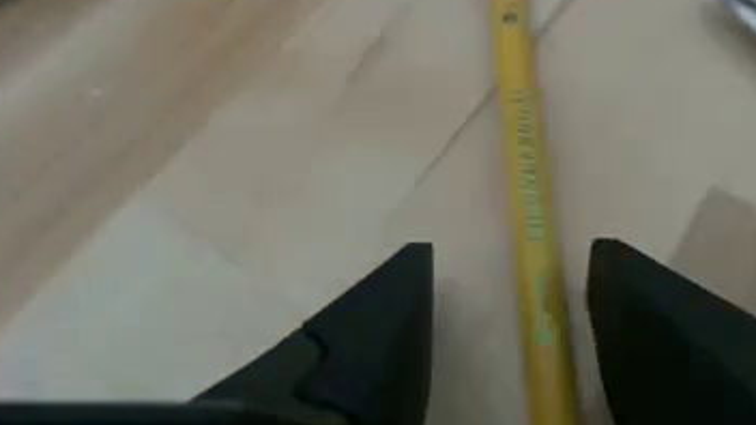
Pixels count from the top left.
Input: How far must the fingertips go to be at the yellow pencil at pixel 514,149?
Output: roughly 2.3 centimeters
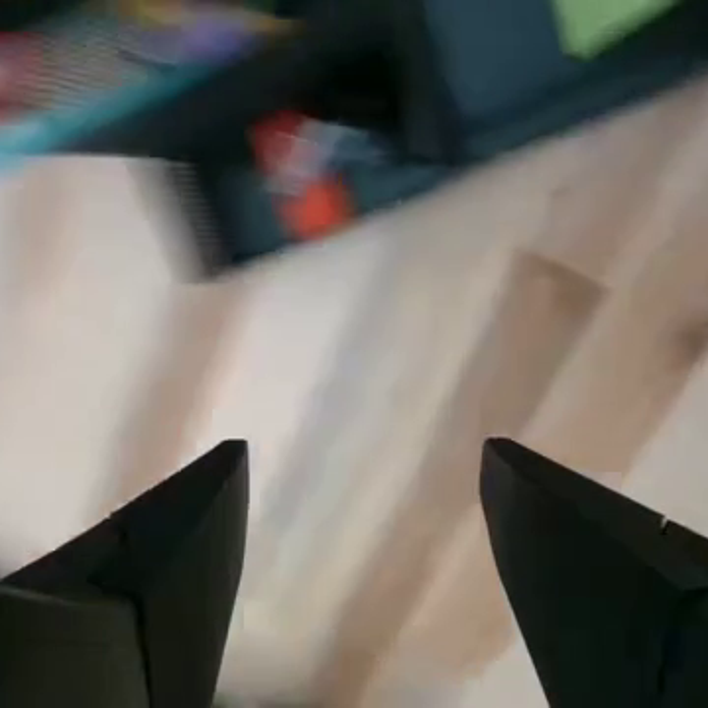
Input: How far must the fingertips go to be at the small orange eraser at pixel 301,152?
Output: roughly 16.1 centimeters
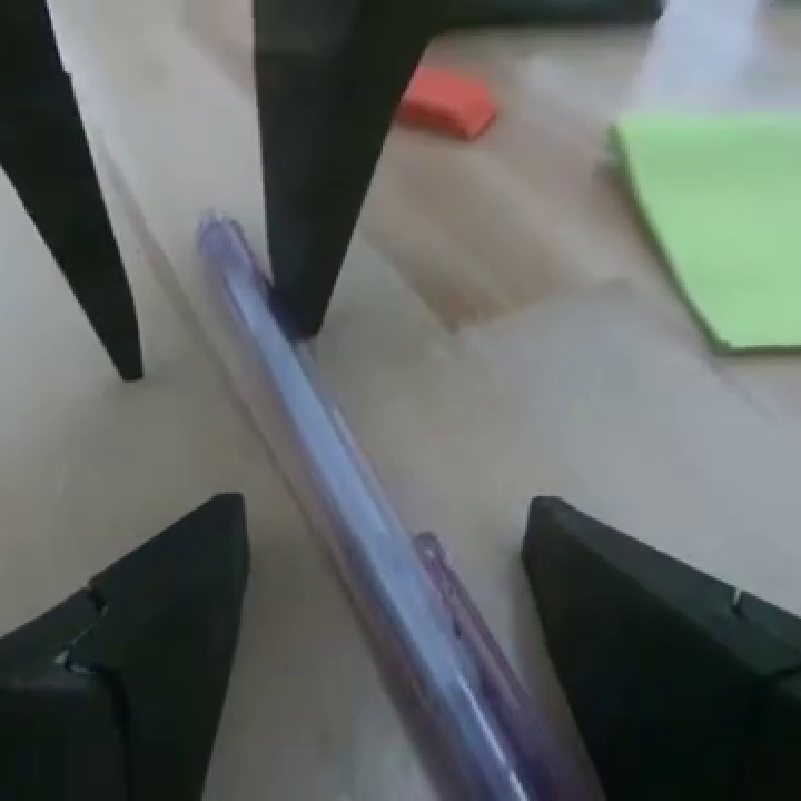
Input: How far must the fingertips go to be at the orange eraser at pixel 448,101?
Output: roughly 14.3 centimeters
